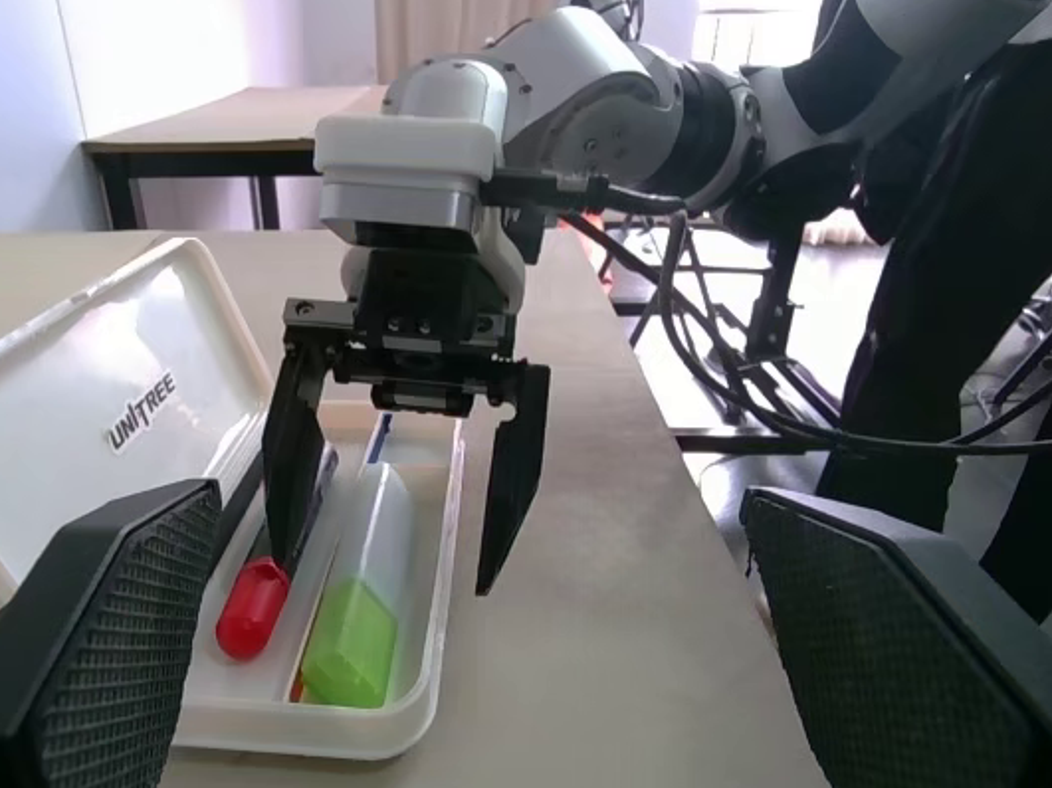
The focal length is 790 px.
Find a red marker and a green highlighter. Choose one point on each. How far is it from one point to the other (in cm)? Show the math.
Red marker: at (260, 592), depth ≈ 24.5 cm
Green highlighter: at (347, 658), depth ≈ 21.2 cm
Offset in the image plane ≈ 3.3 cm
Depth offset = 24.5 - 21.2 = 3.3 cm
Distance = sqrt(offset in the image plane^2 + depth offset^2) = sqrt(3.3^2 + 3.3^2) = 4.7 cm
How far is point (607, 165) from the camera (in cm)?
31.1
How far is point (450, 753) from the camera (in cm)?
20.1
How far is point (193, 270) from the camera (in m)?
0.340
